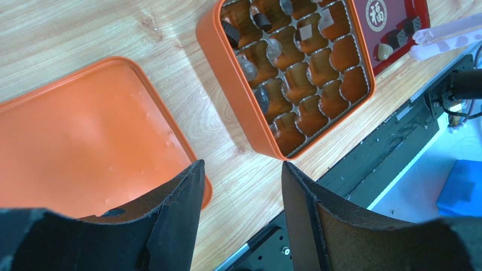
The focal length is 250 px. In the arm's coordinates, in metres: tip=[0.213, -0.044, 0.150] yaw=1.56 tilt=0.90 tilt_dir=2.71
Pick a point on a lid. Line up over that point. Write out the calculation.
Lid: pixel (94, 144)
Where the gripper would land: (188, 146)
Gap right in the image ≈ -0.089 m
Gap up in the image ≈ 0.005 m
Image right, in the arm's axes = (cos(yaw), sin(yaw)) = (cos(1.56), sin(1.56)) = (0.011, 1.000)
Image up, in the arm's axes = (-sin(yaw), cos(yaw)) = (-1.000, 0.011)
Move = gap right × image right + gap up × image up = -0.089 × (0.011, 1.000) + 0.005 × (-1.000, 0.011) = (-0.006, -0.089) m
Goal = tip + move = (0.213, -0.044) + (-0.006, -0.089) = (0.207, -0.133) m
Length of the move = √((-0.006)² + (-0.089)²) = 0.089 m
Already lined up (within 0.02 m)? 0.089 ≥ 0.02, so no
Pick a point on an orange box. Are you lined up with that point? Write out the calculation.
Orange box: pixel (335, 76)
Where the gripper would land: (188, 146)
Gap right in the image ≈ 0.182 m
Gap up in the image ≈ 0.086 m
Image right, in the arm's axes = (cos(yaw), sin(yaw)) = (cos(1.56), sin(1.56)) = (0.011, 1.000)
Image up, in the arm's axes = (-sin(yaw), cos(yaw)) = (-1.000, 0.011)
Move = gap right × image right + gap up × image up = 0.182 × (0.011, 1.000) + 0.086 × (-1.000, 0.011) = (-0.084, 0.183) m
Goal = tip + move = (0.213, -0.044) + (-0.084, 0.183) = (0.129, 0.139) m
Length of the move = √((-0.084)² + 0.183²) = 0.201 m
Lined up (within 0.02 m)? 0.201 ≥ 0.02, so no
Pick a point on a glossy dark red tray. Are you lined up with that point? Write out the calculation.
Glossy dark red tray: pixel (392, 15)
Where the gripper would land: (188, 146)
Gap right in the image ≈ 0.363 m
Gap up in the image ≈ 0.213 m
Image right, in the arm's axes = (cos(yaw), sin(yaw)) = (cos(1.56), sin(1.56)) = (0.011, 1.000)
Image up, in the arm's axes = (-sin(yaw), cos(yaw)) = (-1.000, 0.011)
Move = gap right × image right + gap up × image up = 0.363 × (0.011, 1.000) + 0.213 × (-1.000, 0.011) = (-0.209, 0.365) m
Goal = tip + move = (0.213, -0.044) + (-0.209, 0.365) = (0.004, 0.321) m
Length of the move = √((-0.209)² + 0.365²) = 0.421 m
Lined up (within 0.02 m)? 0.421 ≥ 0.02, so no
